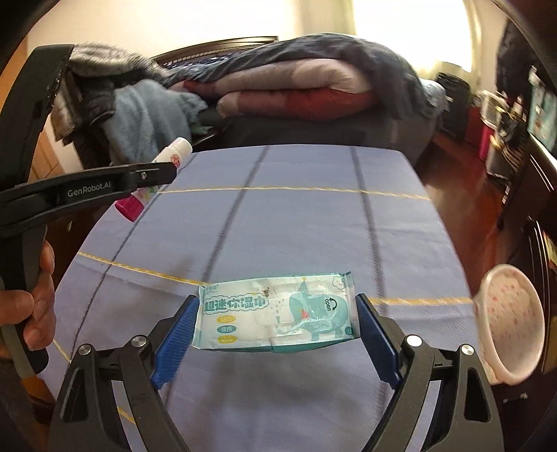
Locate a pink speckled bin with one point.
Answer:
[508, 320]

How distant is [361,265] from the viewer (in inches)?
7.41

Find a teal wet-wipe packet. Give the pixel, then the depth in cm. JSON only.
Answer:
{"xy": [275, 309], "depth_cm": 10.7}

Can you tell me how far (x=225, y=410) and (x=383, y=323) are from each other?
0.422ft

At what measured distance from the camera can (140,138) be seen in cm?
49.3

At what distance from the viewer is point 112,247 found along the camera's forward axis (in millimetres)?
258

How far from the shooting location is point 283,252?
8.36 inches

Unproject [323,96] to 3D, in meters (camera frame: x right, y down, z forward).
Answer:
(0.109, -0.322, 0.395)

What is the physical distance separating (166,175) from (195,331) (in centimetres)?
11.9

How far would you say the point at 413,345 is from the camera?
0.206 ft

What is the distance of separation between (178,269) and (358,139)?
44.5 cm

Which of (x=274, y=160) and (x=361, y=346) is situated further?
(x=274, y=160)

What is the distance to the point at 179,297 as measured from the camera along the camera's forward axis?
0.190 m

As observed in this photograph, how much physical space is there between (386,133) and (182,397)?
23.38 inches

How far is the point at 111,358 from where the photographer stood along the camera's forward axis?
0.056 metres

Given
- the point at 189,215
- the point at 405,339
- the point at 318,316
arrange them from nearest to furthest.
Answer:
the point at 405,339, the point at 318,316, the point at 189,215

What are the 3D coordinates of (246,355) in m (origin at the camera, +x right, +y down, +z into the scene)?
(-0.022, 0.090, 0.147)

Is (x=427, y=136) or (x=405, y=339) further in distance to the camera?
(x=427, y=136)

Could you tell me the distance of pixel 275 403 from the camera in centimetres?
11.9
